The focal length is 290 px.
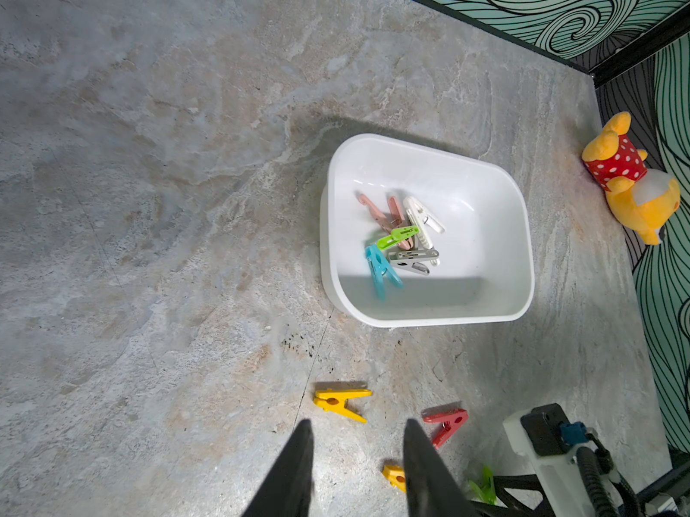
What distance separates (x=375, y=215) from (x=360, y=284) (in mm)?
76

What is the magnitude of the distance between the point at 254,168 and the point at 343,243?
11.2cm

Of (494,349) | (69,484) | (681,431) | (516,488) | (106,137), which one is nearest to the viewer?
(69,484)

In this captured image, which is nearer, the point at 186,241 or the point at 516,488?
the point at 186,241

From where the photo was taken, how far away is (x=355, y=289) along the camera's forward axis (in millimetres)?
306

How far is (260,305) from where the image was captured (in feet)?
0.89

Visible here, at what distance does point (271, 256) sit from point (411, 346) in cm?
17.7

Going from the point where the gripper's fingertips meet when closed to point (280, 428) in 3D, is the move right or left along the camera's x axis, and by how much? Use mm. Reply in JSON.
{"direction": "left", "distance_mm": 62}

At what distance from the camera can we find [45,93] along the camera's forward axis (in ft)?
0.79

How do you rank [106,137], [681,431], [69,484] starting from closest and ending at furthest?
1. [69,484]
2. [106,137]
3. [681,431]

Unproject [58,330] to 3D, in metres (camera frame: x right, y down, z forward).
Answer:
(-0.205, 0.048, 0.217)

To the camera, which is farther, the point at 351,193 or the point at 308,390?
the point at 351,193

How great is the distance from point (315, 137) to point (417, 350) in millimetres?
250

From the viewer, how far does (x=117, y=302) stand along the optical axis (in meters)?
0.23

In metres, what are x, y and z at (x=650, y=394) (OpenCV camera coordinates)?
(0.545, 0.226, 0.483)

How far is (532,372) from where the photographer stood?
0.39 m

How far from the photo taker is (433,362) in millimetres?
328

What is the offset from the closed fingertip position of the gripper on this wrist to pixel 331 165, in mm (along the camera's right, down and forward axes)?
(-15, -126, 154)

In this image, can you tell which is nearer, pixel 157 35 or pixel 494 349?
pixel 157 35

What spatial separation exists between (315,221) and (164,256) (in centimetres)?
13.6

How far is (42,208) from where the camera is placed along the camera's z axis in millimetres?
226

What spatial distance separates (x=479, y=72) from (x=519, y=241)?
0.917 feet

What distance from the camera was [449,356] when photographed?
33.8cm

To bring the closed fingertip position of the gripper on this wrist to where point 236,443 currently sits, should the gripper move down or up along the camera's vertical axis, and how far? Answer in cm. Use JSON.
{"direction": "down", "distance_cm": 9.3}

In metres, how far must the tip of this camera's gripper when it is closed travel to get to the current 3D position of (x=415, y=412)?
0.25

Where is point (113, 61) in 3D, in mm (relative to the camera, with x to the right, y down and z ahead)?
(-198, -159, 262)

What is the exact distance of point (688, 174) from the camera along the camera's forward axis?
508 millimetres
